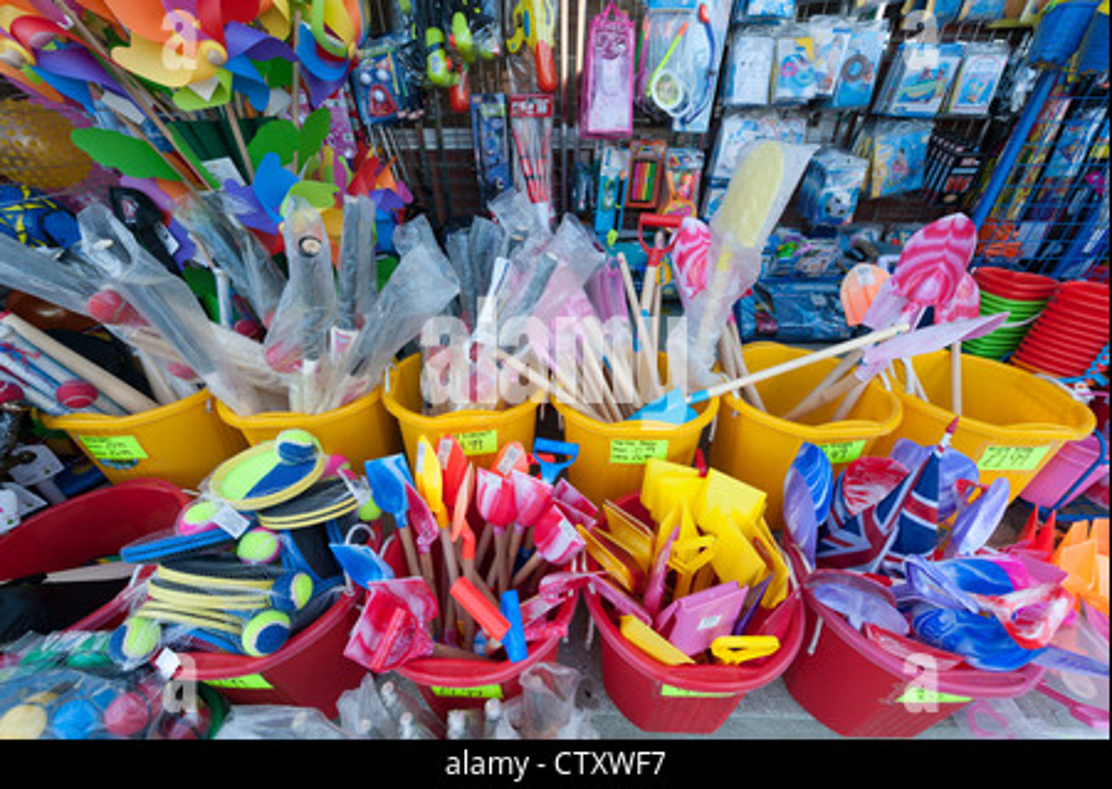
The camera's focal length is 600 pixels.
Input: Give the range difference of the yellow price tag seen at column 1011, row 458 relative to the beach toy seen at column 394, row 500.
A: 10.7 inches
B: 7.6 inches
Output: A: 10.7 inches
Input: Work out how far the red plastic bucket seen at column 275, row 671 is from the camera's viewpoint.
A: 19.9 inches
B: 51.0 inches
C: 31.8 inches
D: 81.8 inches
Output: C: 31.8 inches
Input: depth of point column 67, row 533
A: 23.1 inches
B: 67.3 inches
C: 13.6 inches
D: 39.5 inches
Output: D: 39.5 inches
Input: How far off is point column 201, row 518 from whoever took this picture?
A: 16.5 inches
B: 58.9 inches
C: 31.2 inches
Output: C: 31.2 inches
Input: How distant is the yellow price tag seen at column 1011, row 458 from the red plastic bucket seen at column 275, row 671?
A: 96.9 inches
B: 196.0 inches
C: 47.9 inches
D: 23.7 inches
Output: C: 47.9 inches
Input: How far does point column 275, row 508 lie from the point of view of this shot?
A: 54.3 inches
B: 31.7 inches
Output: B: 31.7 inches
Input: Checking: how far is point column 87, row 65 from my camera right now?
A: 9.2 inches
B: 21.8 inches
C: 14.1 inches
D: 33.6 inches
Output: D: 33.6 inches
